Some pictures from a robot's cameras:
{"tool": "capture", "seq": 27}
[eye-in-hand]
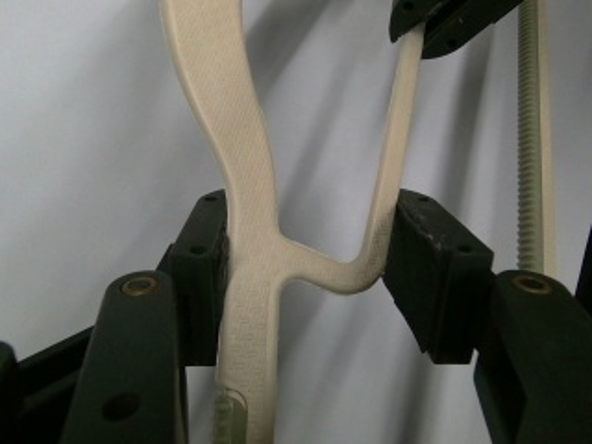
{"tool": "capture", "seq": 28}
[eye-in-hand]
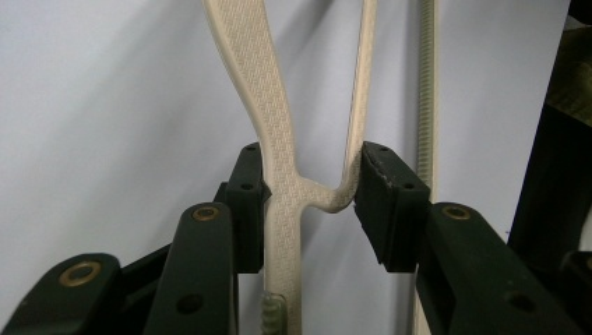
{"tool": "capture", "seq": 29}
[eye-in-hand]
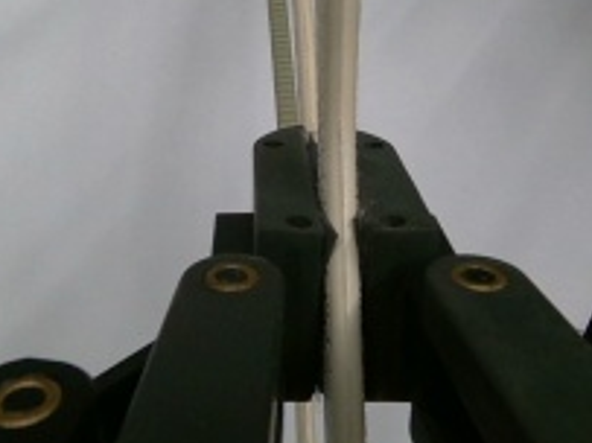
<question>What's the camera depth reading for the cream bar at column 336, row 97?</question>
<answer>8.6 centimeters</answer>
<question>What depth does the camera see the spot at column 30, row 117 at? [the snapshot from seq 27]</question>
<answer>11.1 centimeters</answer>
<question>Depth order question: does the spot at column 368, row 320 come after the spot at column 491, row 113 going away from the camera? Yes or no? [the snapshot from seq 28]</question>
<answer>no</answer>
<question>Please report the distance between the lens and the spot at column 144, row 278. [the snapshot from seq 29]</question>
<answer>19.6 centimeters</answer>
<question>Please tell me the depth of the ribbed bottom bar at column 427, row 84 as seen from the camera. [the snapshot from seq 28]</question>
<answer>15.1 centimeters</answer>
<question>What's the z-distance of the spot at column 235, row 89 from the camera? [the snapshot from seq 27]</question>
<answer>7.6 centimeters</answer>
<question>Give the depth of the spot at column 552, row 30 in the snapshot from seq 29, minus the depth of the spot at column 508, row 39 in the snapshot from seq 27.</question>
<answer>10.5 centimeters</answer>
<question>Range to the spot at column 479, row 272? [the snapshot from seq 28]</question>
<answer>5.5 centimeters</answer>
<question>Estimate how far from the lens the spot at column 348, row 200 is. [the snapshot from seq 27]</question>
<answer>13.3 centimeters</answer>
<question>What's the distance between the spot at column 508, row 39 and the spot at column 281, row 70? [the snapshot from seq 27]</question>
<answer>10.9 centimeters</answer>
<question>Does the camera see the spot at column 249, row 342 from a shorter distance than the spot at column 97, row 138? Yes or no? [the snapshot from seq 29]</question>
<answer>yes</answer>
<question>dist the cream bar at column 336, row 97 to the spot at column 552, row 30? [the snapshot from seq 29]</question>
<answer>23.5 centimeters</answer>
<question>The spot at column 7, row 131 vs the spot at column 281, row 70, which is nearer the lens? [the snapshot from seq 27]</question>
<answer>the spot at column 7, row 131</answer>
